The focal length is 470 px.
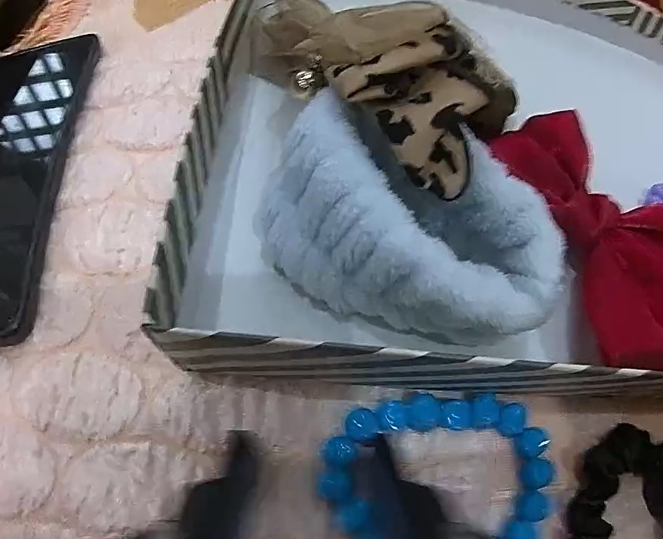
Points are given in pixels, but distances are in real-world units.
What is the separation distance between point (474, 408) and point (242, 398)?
0.065 m

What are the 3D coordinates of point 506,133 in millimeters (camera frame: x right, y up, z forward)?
(65, 52, 162)

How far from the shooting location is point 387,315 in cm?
11.7

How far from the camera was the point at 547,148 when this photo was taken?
0.155 meters

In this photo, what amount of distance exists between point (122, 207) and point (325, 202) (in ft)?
0.281

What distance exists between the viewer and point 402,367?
10.3 cm

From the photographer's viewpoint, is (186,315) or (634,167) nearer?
(186,315)

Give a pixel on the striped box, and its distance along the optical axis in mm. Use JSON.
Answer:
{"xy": [466, 373], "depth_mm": 104}

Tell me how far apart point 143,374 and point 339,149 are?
3.24 inches

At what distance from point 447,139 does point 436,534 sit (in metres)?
0.089

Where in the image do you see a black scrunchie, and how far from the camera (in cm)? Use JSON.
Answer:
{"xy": [631, 457], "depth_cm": 10.6}

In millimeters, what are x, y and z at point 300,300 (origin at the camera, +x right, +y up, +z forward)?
(-9, -9, 137)

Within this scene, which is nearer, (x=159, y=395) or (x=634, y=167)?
(x=159, y=395)

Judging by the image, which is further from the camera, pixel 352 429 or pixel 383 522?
pixel 352 429

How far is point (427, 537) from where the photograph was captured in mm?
77

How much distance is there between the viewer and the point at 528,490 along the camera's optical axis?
0.115 meters

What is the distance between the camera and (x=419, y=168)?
9.5 cm

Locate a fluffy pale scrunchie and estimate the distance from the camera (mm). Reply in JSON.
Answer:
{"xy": [390, 252], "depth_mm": 96}

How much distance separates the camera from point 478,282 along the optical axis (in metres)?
0.097

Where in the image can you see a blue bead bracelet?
(533, 487)

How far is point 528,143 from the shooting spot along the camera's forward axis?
155 millimetres
